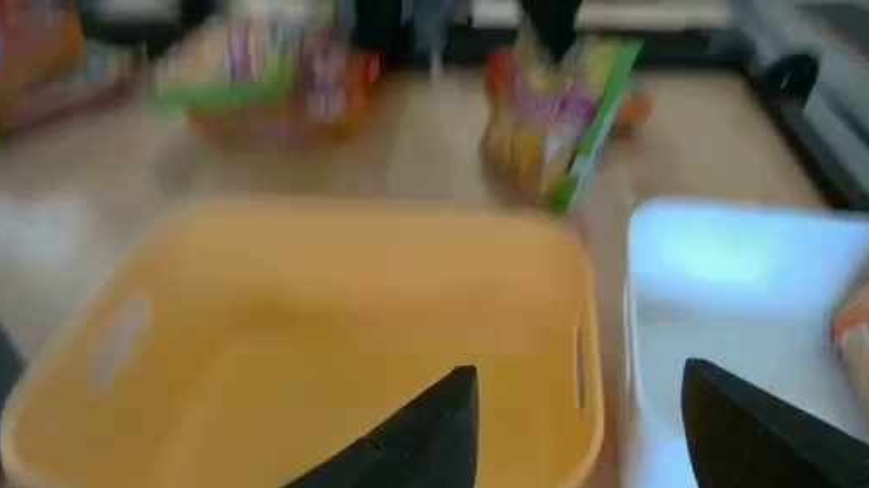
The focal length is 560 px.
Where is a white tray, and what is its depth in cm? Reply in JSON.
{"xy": [744, 291], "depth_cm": 33.1}
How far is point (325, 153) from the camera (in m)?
0.449
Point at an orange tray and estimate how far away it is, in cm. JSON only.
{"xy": [301, 340], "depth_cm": 30.9}
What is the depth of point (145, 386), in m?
0.246
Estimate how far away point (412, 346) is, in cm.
30.9
